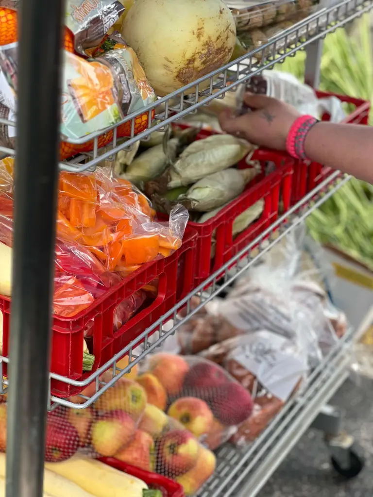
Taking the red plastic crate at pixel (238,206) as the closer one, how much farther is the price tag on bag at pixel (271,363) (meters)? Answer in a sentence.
The price tag on bag at pixel (271,363) sits 0.38 metres further back.

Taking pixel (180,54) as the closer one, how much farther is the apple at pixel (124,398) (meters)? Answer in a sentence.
The apple at pixel (124,398) sits 0.25 metres further back.

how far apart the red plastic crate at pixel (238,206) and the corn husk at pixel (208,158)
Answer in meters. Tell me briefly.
~0.11 metres

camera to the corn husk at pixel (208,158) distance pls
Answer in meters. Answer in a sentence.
It's roughly 1.70 metres from the lens.

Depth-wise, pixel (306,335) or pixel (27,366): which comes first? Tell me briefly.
pixel (27,366)

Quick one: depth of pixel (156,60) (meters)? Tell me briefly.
Close to 1.45 metres.

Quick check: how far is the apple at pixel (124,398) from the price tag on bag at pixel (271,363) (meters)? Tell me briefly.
About 0.43 metres apart.

